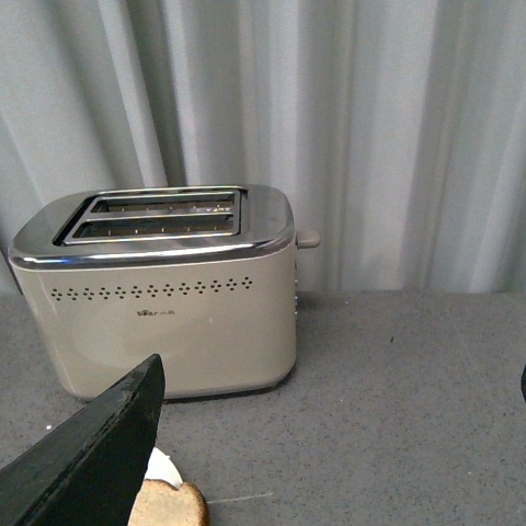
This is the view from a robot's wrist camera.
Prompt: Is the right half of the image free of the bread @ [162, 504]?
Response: yes

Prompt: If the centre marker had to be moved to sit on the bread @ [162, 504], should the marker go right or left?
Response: left

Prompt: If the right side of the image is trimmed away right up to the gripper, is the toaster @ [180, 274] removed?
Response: no

